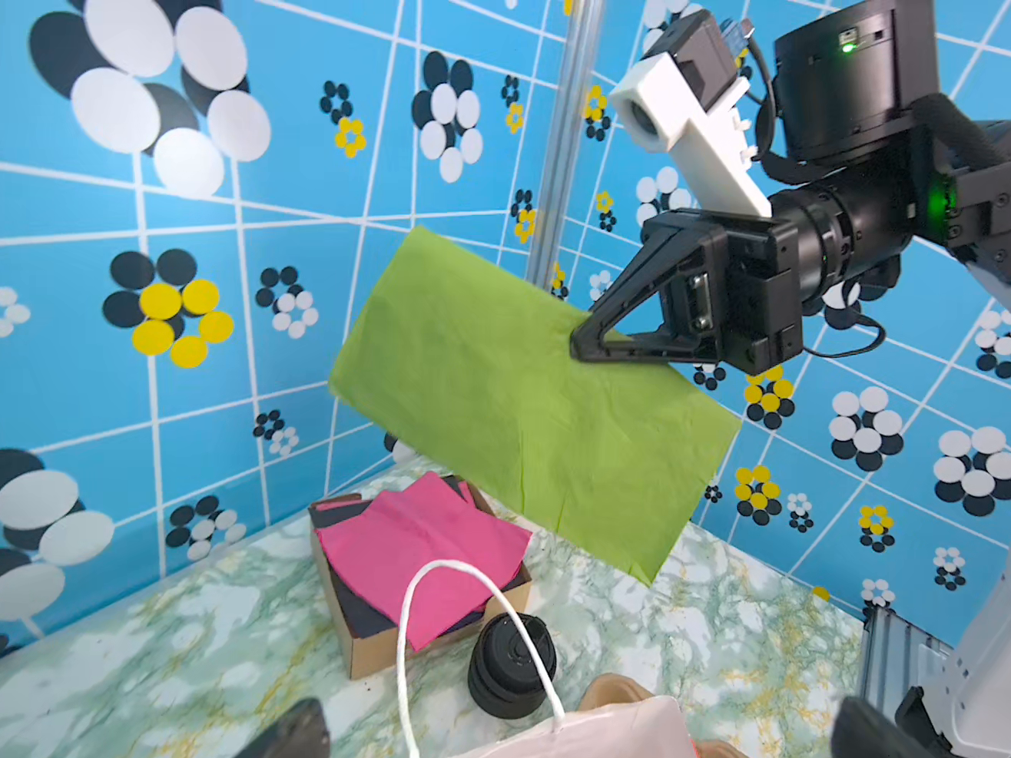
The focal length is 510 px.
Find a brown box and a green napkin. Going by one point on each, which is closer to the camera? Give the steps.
Brown box: pixel (363, 628), depth ~ 51.8 cm
Green napkin: pixel (594, 446), depth ~ 27.5 cm
Compare the depths: 27.5 < 51.8
Closer to the camera: green napkin
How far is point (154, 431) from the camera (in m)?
0.527
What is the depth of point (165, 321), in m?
0.495
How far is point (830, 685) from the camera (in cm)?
66.8
